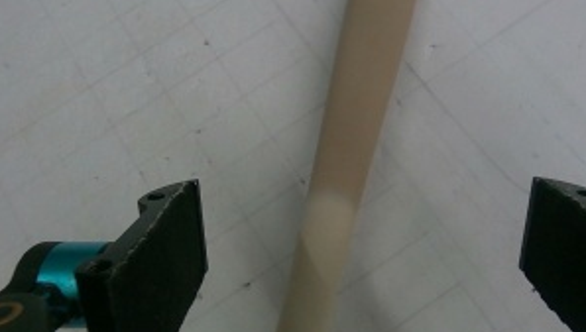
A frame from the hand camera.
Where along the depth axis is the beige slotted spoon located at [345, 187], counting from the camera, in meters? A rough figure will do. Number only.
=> 0.14
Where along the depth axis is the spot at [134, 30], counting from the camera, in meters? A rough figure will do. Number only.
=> 0.17
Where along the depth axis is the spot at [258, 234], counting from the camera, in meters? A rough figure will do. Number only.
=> 0.14
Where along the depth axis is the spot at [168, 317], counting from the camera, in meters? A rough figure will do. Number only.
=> 0.08
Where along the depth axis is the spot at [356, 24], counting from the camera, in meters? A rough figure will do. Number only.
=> 0.15
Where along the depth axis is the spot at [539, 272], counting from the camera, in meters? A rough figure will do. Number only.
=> 0.09
